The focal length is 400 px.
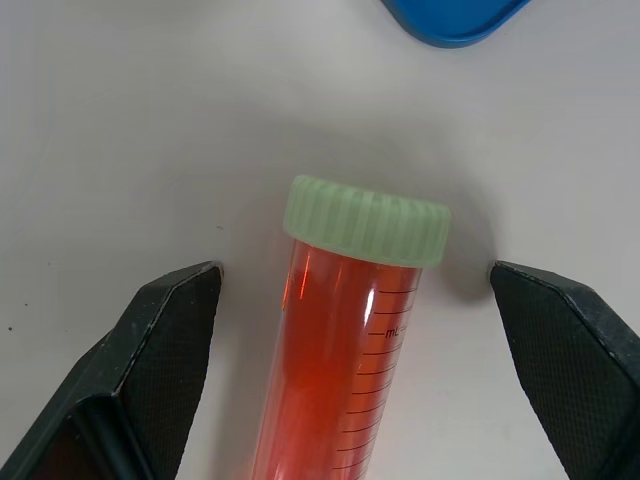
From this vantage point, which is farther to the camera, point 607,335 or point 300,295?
point 300,295

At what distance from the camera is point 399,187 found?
102 mm

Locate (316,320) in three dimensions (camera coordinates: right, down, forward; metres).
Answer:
(-0.001, 0.017, 0.084)

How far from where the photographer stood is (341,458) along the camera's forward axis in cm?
9.1

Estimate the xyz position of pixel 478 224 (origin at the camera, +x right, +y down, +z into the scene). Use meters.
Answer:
(0.042, -0.004, 0.104)

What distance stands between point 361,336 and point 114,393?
4.7 centimetres

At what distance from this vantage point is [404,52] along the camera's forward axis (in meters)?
0.096

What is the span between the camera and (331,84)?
0.097m

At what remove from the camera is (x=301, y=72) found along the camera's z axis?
0.096 m

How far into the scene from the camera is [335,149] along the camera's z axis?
99 mm

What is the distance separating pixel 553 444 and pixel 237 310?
0.075 m

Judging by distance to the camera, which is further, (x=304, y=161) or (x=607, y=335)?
(x=304, y=161)

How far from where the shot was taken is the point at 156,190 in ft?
0.324

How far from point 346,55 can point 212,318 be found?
71 millimetres

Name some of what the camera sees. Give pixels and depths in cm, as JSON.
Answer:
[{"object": "red test tube", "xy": [345, 351], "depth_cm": 8.4}]

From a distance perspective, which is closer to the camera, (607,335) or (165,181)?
(607,335)

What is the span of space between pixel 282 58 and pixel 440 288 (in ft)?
0.234

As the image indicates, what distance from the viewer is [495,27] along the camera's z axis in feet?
0.294
